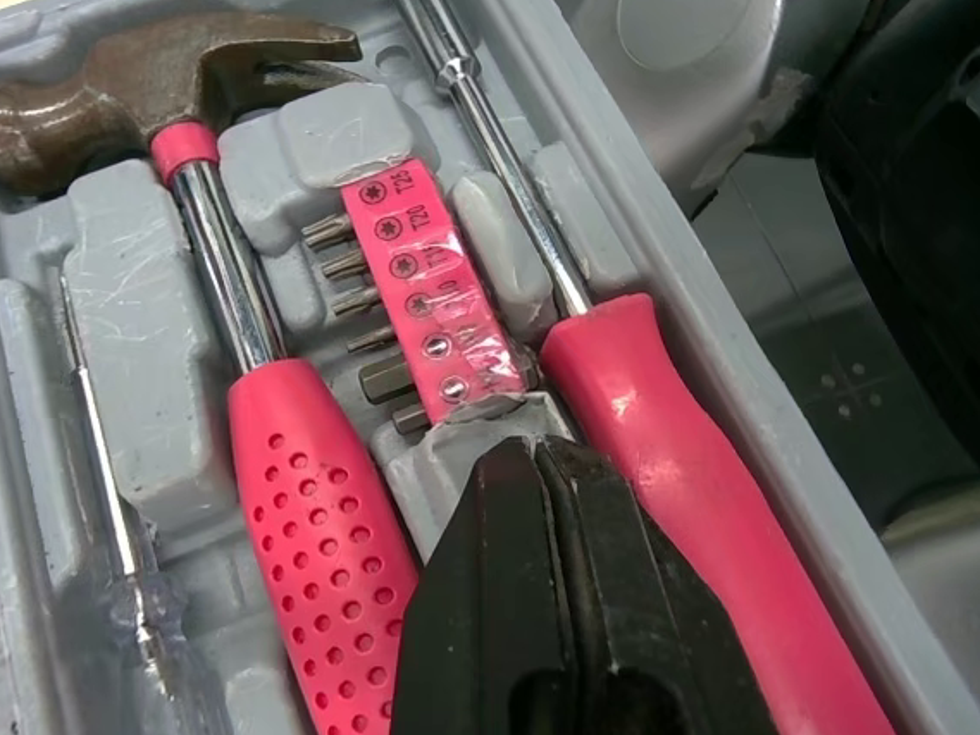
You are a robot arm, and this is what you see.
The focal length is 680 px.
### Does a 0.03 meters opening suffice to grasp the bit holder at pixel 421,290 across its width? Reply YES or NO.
YES

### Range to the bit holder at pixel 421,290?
10.9 centimeters

